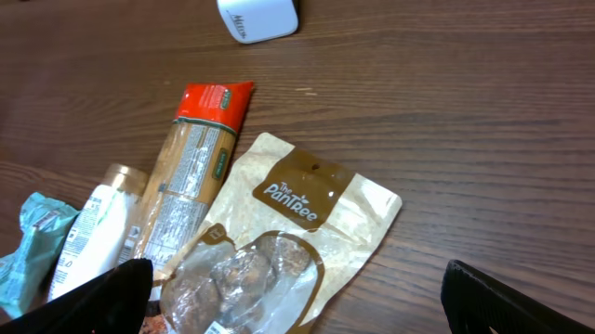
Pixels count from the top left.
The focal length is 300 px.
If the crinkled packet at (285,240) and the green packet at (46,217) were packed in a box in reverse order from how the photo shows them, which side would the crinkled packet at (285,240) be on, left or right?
left
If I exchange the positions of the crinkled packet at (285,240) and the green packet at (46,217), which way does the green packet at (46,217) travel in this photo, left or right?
right
